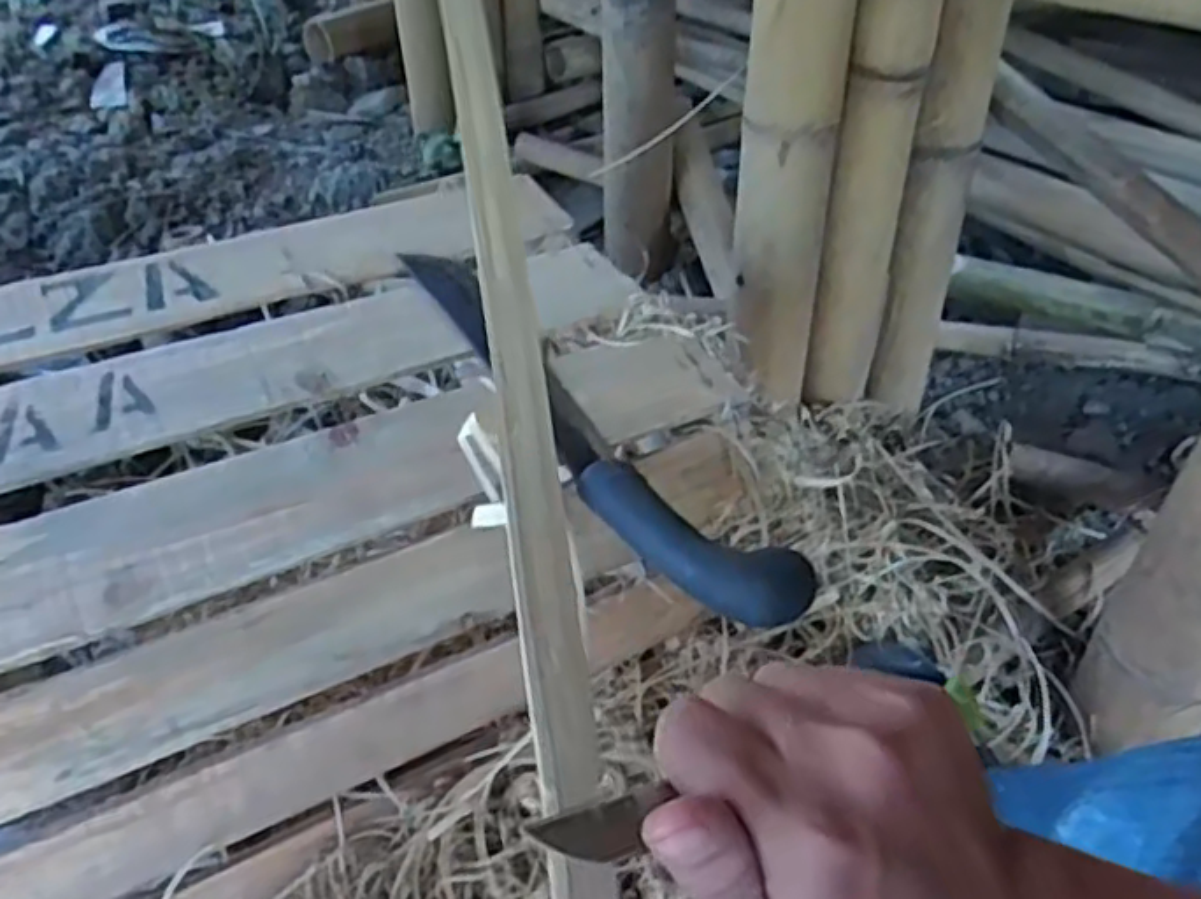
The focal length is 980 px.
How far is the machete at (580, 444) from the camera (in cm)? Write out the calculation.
Edges: (398, 257), (807, 609)
Real size ≈ 33.7 cm
Size in pixels = sqrt((807 - 398)^2 + (609 - 257)^2) = 540 px
Distance from the camera = focal length * real size / size in pixels = 980 * 33.7 / 540 = 61.2 cm
